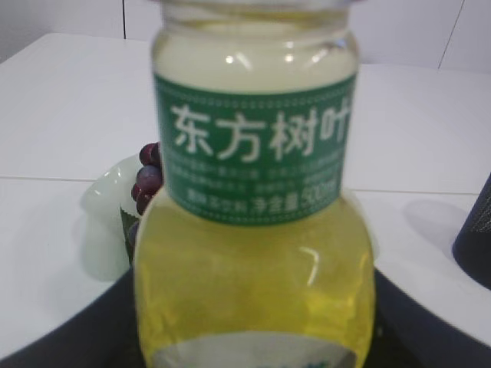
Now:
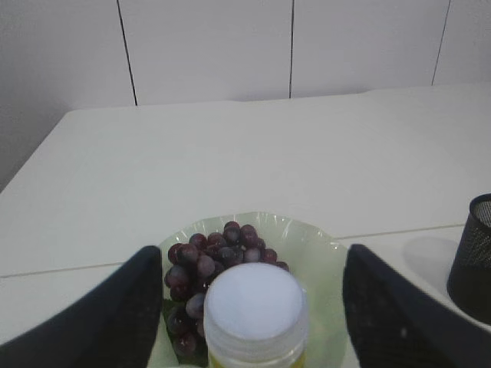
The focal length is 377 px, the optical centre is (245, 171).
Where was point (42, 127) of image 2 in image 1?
[16, 47]
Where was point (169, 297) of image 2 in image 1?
[134, 212]
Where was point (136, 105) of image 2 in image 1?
[125, 38]
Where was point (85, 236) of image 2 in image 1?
[44, 149]
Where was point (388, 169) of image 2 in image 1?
[391, 134]
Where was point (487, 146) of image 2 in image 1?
out of view
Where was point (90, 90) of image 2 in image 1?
[74, 12]
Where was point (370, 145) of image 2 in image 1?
[373, 110]
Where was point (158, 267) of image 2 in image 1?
on the gripper
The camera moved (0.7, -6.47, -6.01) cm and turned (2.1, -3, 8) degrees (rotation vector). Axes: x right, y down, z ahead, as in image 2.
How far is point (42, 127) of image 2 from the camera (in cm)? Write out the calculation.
In image 1: (16, 47)
Lens distortion: small
With the camera's turn undone = (16, 47) rotated by (-2.1, 3, -8) degrees = (31, 96)
Parallax in y = 96 - 127 = -31 px
Pixels from centre = 96 - 171 = -75 px
Depth = (focal length * move down - pixels from centre * move ahead) / parallax = (377 * (-6.47) - (-75) * (-6.01)) / (-31) = (-2439.19 - 450.75) / (-31) = -2889.94 / (-31) = 93.2 cm
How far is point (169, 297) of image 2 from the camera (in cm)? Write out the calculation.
In image 1: (134, 212)
Lens distortion: small
With the camera's turn undone = (134, 212) rotated by (-2.1, 3, -8) degrees = (162, 239)
Parallax in y = 239 - 297 = -58 px
Pixels from centre = 239 - 171 = 68 px
Depth = (focal length * move down - pixels from centre * move ahead) / parallax = (377 * (-6.47) - 68 * (-6.01)) / (-58) = (-2439.19 - (-408.68)) / (-58) = -2030.51 / (-58) = 35.0 cm
